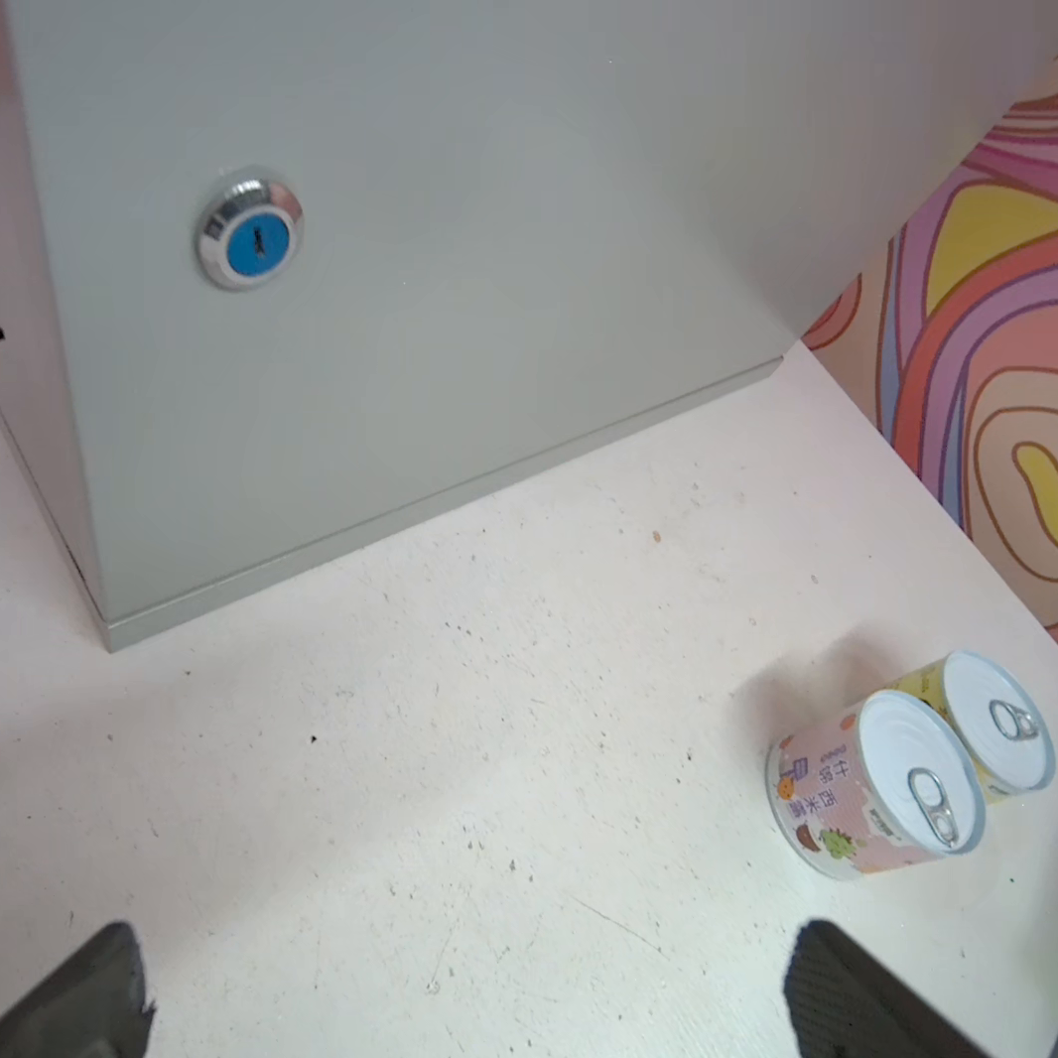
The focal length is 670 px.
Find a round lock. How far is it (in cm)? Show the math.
Position in the image: (253, 220)
Endpoints: (207, 274), (290, 192)
Size in the image = √((290 − 207)² + (274 − 192)²) = 117 px
Physical size ≈ 2.6 cm
Distance = focal length × physical size / size in the image = 670 × 2.6 / 117 = 14.9 cm
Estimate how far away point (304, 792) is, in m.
0.271
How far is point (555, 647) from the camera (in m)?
0.351
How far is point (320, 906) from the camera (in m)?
0.253
